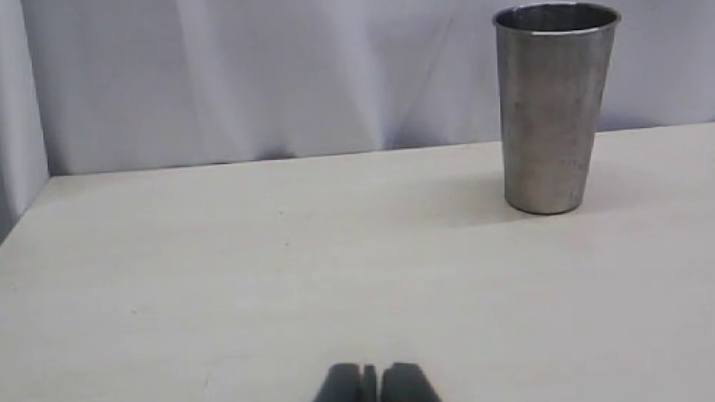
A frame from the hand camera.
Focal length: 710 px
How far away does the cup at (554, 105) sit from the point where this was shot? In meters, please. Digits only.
0.50

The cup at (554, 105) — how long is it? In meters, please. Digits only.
0.16

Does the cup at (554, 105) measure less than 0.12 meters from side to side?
yep

